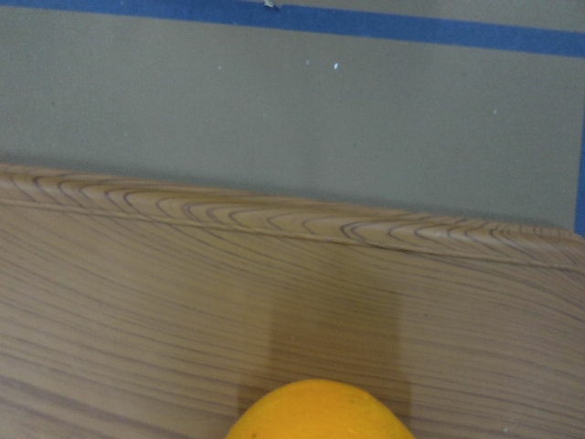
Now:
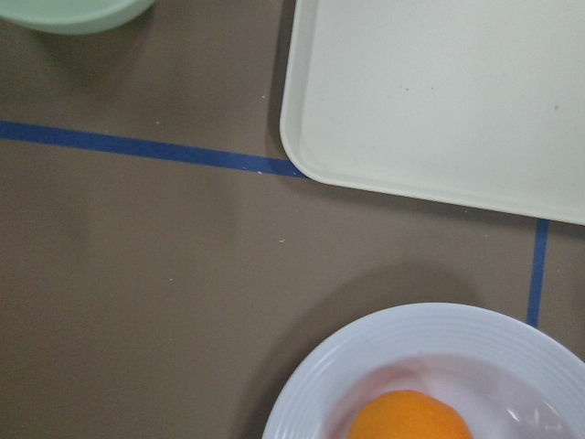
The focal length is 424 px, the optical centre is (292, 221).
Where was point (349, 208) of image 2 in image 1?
out of view
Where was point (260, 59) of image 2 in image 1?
out of view
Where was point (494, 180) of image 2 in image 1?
out of view
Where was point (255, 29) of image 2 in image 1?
out of view
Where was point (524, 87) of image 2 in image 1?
out of view
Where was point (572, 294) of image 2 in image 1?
out of view
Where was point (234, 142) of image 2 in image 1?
out of view
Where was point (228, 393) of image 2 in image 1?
out of view
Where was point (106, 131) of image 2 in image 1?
out of view
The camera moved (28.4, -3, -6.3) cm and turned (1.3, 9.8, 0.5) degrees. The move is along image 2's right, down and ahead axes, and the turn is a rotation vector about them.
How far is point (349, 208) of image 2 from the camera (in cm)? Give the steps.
Same point in image 1: out of view, so can't triangulate
Estimated depth ~ 29.9 cm
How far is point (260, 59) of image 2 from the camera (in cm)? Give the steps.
Same point in image 1: out of view, so can't triangulate
Estimated depth ~ 28.5 cm
